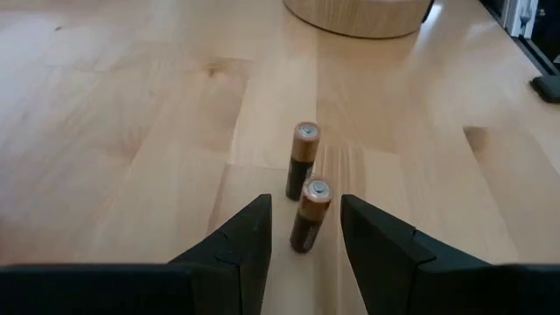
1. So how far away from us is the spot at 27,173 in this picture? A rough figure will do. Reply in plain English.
The depth at the spot at 27,173 is 134 mm.
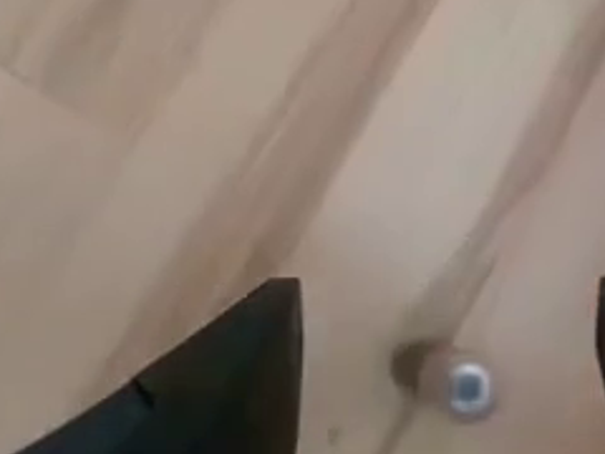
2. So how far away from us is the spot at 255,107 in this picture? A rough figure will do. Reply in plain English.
The depth at the spot at 255,107 is 202 mm.
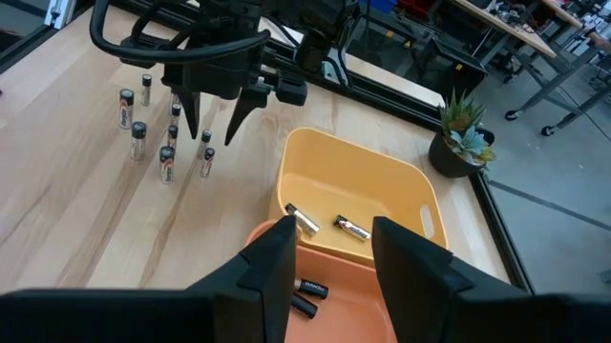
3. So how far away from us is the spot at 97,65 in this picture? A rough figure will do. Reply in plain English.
The depth at the spot at 97,65 is 402 mm.
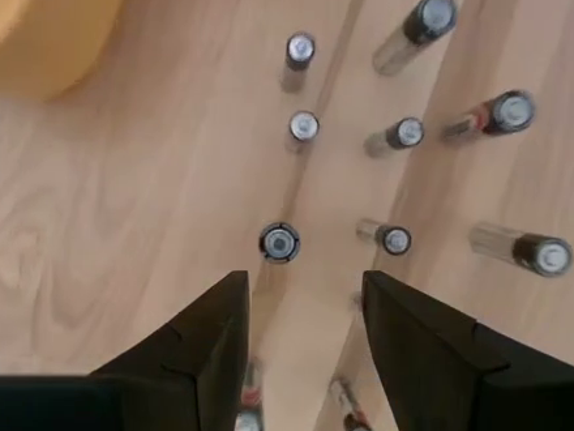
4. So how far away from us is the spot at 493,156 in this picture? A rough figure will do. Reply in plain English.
The depth at the spot at 493,156 is 194 mm.
